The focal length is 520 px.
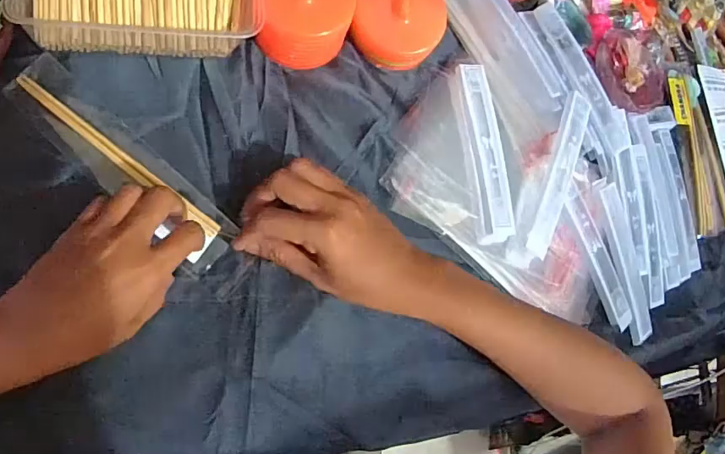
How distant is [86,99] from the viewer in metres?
0.345

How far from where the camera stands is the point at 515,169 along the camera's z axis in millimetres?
466

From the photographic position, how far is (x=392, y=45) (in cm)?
42.7

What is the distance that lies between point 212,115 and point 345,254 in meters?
0.157

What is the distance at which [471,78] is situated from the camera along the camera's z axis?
457 millimetres

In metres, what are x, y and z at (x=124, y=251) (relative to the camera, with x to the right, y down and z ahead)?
(-0.130, 0.015, 0.268)

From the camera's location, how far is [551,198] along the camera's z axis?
44.5 cm

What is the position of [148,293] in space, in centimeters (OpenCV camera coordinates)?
(-12.0, 4.0, 27.9)

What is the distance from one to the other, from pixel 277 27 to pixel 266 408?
28.0 centimetres

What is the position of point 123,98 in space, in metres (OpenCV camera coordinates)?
(-0.180, -0.097, 0.358)

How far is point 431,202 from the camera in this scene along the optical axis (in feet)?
1.390

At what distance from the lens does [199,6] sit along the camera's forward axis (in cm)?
36.1

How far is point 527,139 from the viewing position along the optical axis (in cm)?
46.9

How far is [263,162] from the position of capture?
389 millimetres
